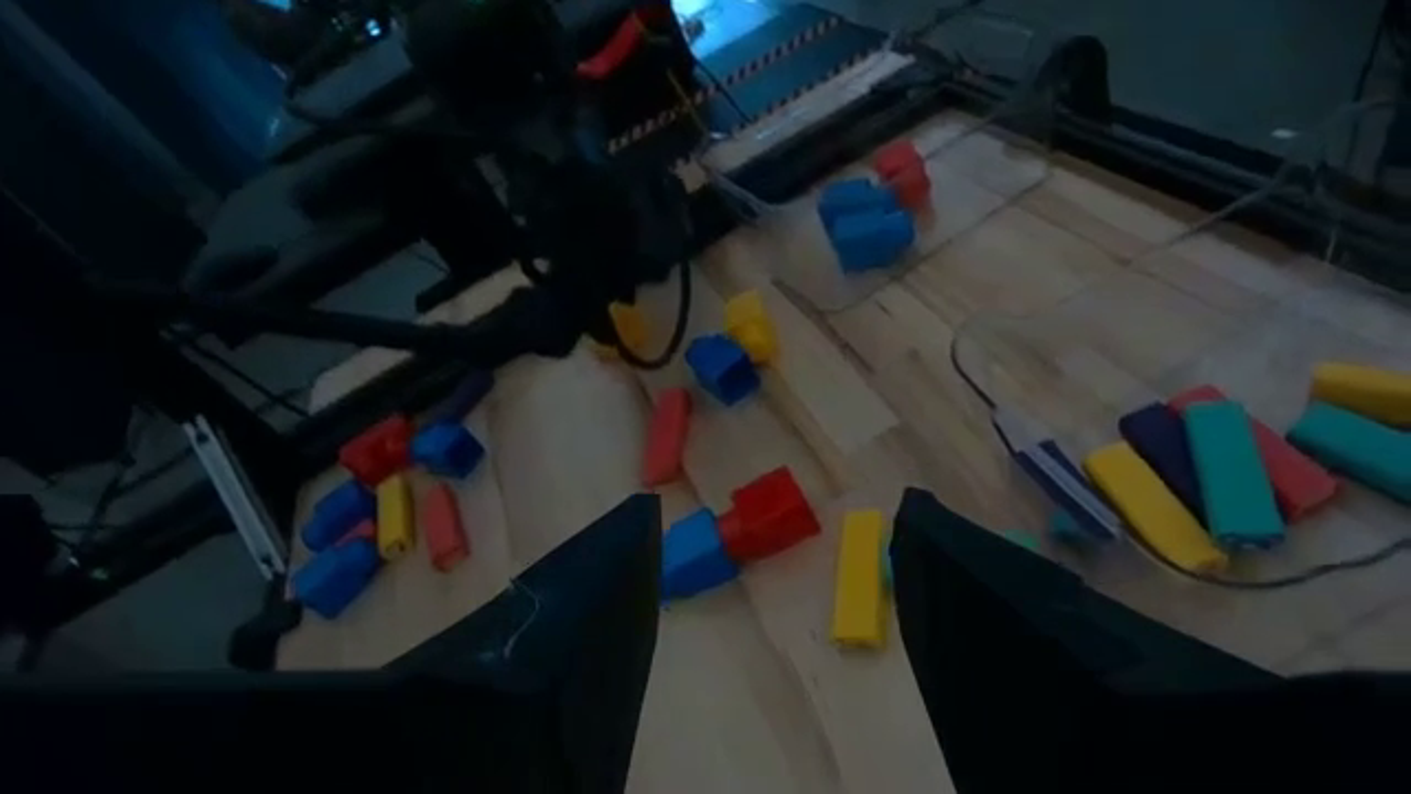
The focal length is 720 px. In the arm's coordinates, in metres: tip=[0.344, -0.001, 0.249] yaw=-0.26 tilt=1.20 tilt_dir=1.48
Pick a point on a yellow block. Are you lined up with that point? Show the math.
Yellow block: pixel (1154, 510)
Where the gripper would land if it went straight down: below the picture
Gap right in the picture ~ 0.107 m
Gap up in the picture ~ 0.138 m
Picture right, in the arm's axes = (cos(yaw), sin(yaw)) = (cos(-0.26), sin(-0.26)) = (0.966, -0.257)
Picture up, in the arm's axes = (-sin(yaw), cos(yaw)) = (0.257, 0.966)
Move = gap right * picture right + gap up * picture up = 0.107 * (0.966, -0.257) + 0.138 * (0.257, 0.966) = (0.139, 0.106) m
Goal = tip + move = (0.344, -0.001) + (0.139, 0.106) = (0.483, 0.105) m
Length of the move = sqrt(0.139**2 + 0.106**2) = 0.175 m
Lined up (within 0.02 m)? 0.175 >= 0.02, so no
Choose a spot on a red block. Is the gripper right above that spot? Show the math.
Red block: pixel (1306, 486)
Where the gripper would land if it went straight down: below the picture
Gap right in the picture ~ 0.169 m
Gap up in the picture ~ 0.135 m
Picture right, in the arm's axes = (cos(yaw), sin(yaw)) = (cos(-0.26), sin(-0.26)) = (0.966, -0.257)
Picture up, in the arm's axes = (-sin(yaw), cos(yaw)) = (0.257, 0.966)
Move = gap right * picture right + gap up * picture up = 0.169 * (0.966, -0.257) + 0.135 * (0.257, 0.966) = (0.198, 0.087) m
Goal = tip + move = (0.344, -0.001) + (0.198, 0.087) = (0.542, 0.086) m
Length of the move = sqrt(0.198**2 + 0.087**2) = 0.216 m
Lined up (within 0.02 m)? 0.216 >= 0.02, so no
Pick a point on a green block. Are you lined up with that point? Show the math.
Green block: pixel (1242, 517)
Where the gripper would land if it went straight down: below the picture
Gap right in the picture ~ 0.134 m
Gap up in the picture ~ 0.117 m
Picture right, in the arm's axes = (cos(yaw), sin(yaw)) = (cos(-0.26), sin(-0.26)) = (0.966, -0.257)
Picture up, in the arm's axes = (-sin(yaw), cos(yaw)) = (0.257, 0.966)
Move = gap right * picture right + gap up * picture up = 0.134 * (0.966, -0.257) + 0.117 * (0.257, 0.966) = (0.160, 0.079) m
Goal = tip + move = (0.344, -0.001) + (0.160, 0.079) = (0.504, 0.078) m
Length of the move = sqrt(0.160**2 + 0.079**2) = 0.178 m
Lined up (within 0.02 m)? 0.178 >= 0.02, so no
